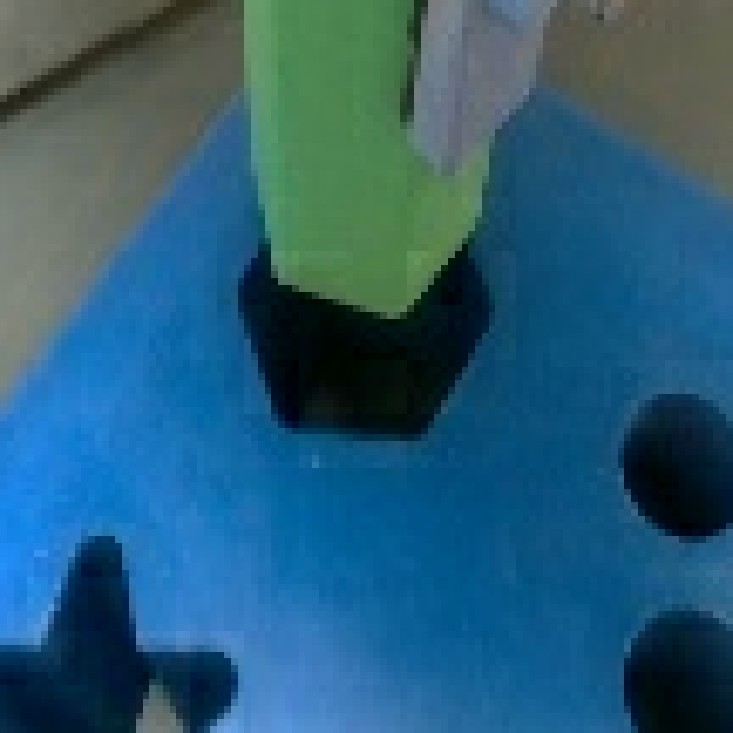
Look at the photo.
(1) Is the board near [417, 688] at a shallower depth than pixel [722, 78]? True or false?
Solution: True
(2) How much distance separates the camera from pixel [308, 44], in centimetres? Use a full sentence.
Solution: From the viewpoint of this photo, pixel [308, 44] is 14.2 centimetres away.
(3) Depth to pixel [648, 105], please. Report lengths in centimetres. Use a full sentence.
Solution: The scene depth at pixel [648, 105] is 25.5 centimetres.
